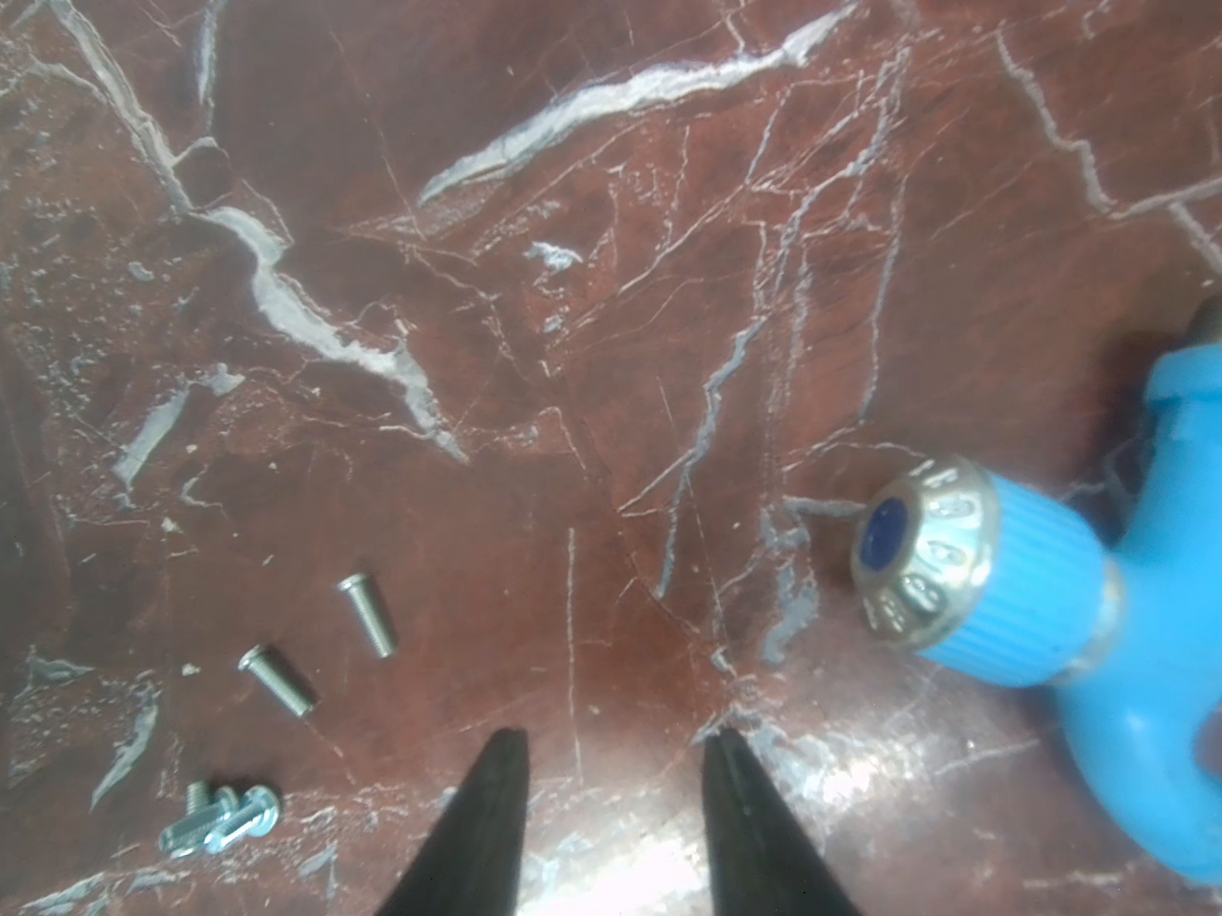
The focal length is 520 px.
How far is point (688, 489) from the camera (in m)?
0.138
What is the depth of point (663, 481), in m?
0.139
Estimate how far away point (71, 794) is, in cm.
15.4
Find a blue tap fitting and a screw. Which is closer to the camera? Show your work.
Blue tap fitting: pixel (993, 585), depth: about 9.1 cm
Screw: pixel (255, 662), depth: about 14.9 cm
Depths: 9.1 < 14.9
Closer to the camera: blue tap fitting
